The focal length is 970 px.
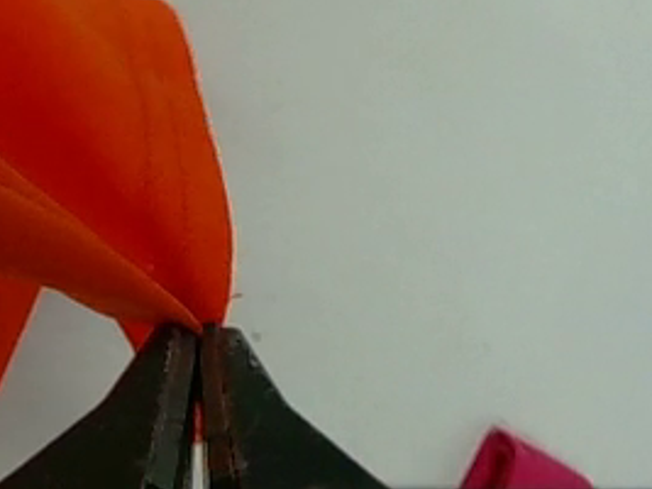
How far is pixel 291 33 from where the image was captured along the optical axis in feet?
0.817

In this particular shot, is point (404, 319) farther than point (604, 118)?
No

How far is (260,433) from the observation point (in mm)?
97

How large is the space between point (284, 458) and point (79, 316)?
151mm

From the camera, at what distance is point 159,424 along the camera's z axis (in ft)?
0.324

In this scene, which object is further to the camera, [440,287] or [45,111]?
[440,287]

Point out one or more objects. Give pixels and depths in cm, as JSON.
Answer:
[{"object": "magenta-pink shirt", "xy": [526, 465], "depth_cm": 33.5}]

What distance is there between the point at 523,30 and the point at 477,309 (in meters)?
0.088

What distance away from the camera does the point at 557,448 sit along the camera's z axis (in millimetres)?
364

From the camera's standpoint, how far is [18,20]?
18.2 centimetres

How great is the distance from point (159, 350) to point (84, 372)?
11.7 cm

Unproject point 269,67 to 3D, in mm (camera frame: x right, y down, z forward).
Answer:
(-15, -46, 247)

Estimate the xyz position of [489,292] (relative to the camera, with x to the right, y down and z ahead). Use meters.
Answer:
(0.052, 0.015, 0.321)

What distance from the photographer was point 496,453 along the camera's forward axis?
1.101ft

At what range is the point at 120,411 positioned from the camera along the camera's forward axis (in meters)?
0.102

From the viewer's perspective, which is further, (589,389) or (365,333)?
(589,389)

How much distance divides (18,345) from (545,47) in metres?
0.185

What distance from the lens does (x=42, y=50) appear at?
0.185m
